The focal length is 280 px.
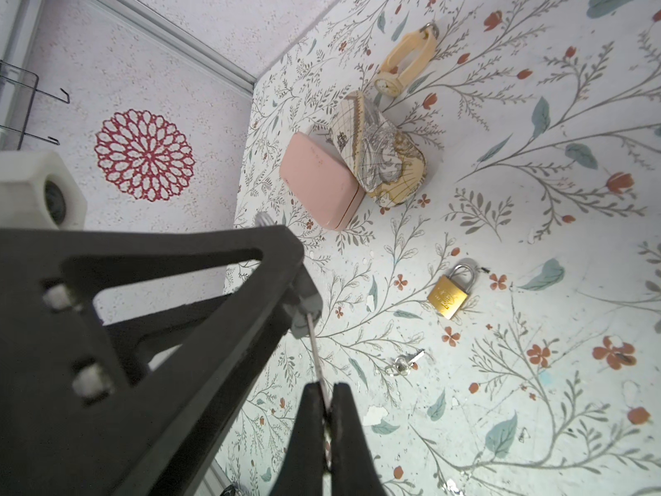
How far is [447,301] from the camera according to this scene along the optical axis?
222 millimetres

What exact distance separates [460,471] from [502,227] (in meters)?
0.172

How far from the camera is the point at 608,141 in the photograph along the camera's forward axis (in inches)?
6.86

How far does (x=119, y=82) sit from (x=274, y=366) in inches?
22.60

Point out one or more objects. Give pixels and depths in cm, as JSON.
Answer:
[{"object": "key", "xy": [403, 365], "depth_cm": 25.1}]

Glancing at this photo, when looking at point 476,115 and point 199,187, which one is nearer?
point 476,115

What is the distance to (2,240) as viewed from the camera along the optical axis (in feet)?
0.202

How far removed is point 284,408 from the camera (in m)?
0.365

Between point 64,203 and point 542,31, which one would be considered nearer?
point 64,203

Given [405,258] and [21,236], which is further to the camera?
[405,258]

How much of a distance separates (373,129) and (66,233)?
0.854 ft

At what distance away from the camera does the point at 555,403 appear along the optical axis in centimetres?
17.4

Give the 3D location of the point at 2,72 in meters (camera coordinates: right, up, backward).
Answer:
(-0.484, 0.242, -0.399)

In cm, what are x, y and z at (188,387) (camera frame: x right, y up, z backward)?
(-3.0, -2.7, -5.9)

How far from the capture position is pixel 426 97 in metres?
0.279

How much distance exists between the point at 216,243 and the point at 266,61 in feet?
2.194

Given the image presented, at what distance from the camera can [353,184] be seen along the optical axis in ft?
0.989

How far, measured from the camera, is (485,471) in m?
0.195
